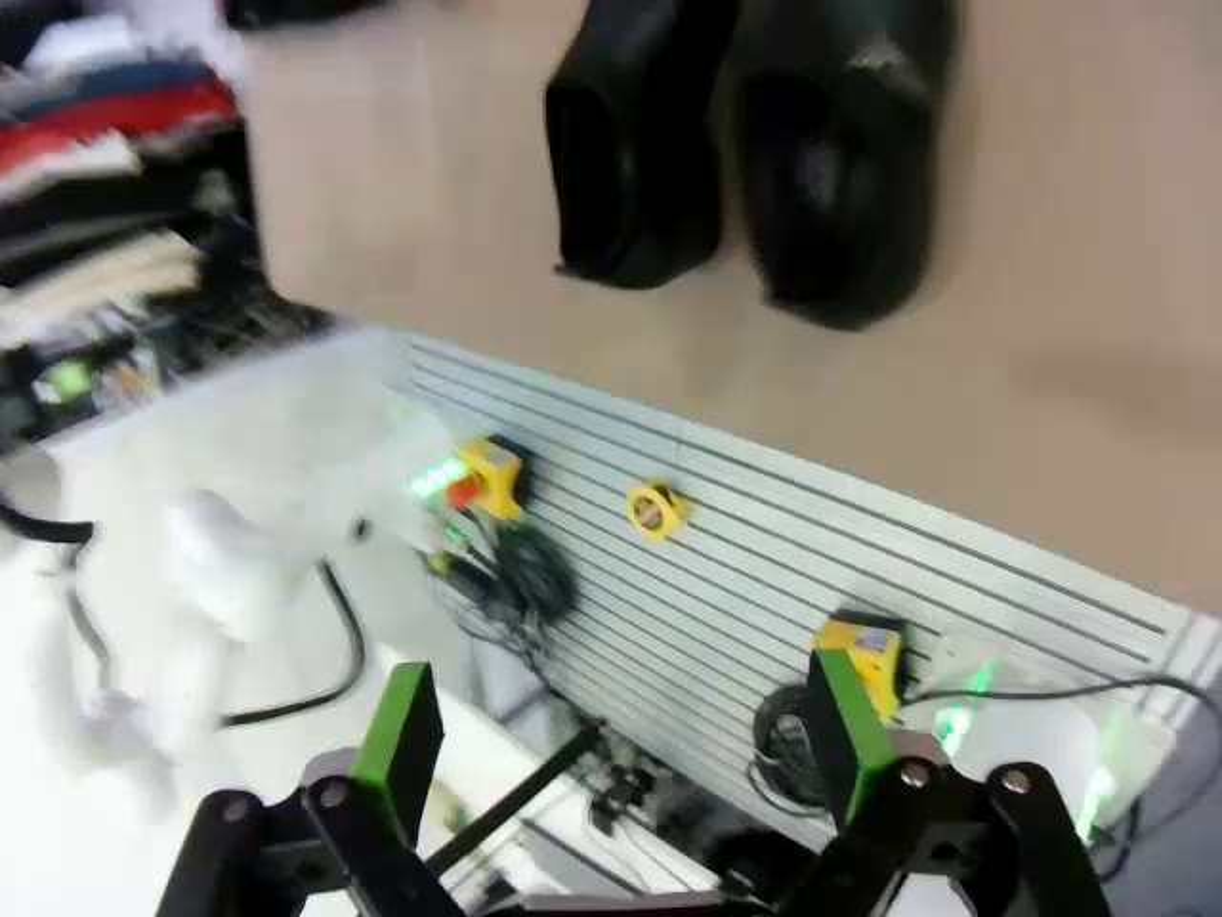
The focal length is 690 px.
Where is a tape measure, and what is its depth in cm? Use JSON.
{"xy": [655, 507], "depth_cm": 70.3}
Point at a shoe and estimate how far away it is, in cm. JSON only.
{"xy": [625, 104], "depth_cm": 29.2}
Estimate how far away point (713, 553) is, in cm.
70.3
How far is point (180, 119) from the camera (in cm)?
126.6
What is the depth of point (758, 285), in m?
0.391
